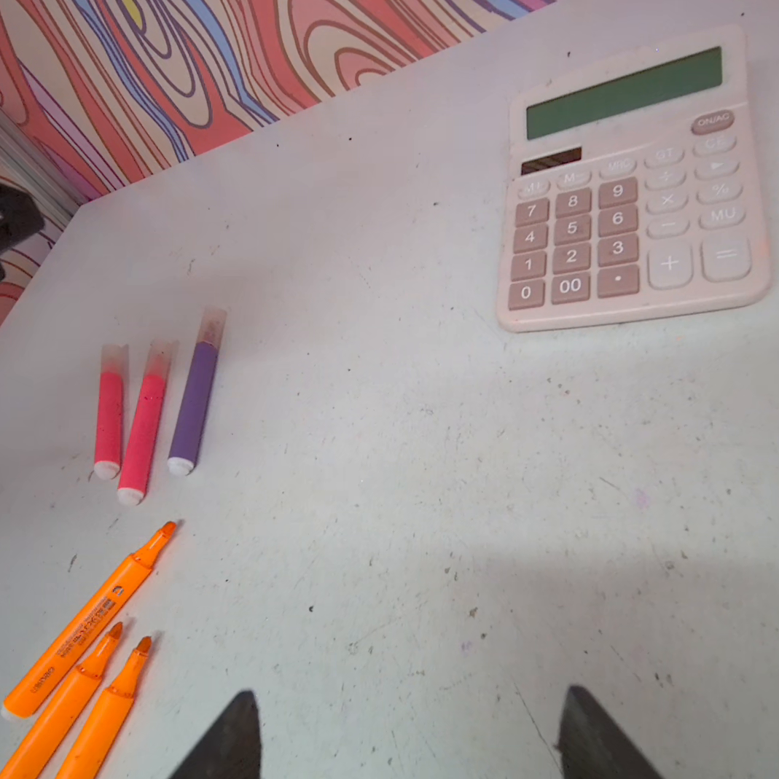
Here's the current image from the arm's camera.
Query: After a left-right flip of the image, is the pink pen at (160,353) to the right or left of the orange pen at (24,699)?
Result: left
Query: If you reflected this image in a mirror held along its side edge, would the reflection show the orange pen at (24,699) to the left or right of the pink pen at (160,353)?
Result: right
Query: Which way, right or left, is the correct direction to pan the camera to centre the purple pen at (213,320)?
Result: left
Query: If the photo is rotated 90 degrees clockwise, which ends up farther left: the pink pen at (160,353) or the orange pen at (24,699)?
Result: the orange pen
